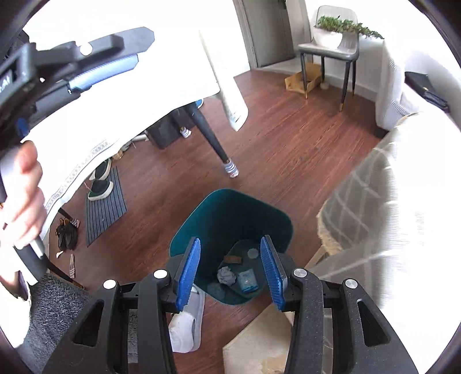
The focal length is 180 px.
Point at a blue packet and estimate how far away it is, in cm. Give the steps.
Pixel: (247, 280)
Endpoints: (238, 284), (256, 278)
Span in the image = √((256 - 238)² + (284 - 278)²) = 19 px
Actual span ≈ 5.9 cm
Depth = focal length × actual span / span in the image = 180 × 5.9 / 19 = 55.9 cm
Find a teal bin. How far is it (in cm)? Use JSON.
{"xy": [201, 230], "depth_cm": 45.4}
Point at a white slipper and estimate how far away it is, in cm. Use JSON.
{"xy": [184, 324], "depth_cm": 42.2}
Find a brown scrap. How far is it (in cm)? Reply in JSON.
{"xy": [231, 260], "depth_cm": 58.5}
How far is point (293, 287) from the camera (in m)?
0.069
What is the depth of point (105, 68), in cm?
8.5
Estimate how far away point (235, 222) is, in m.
0.536
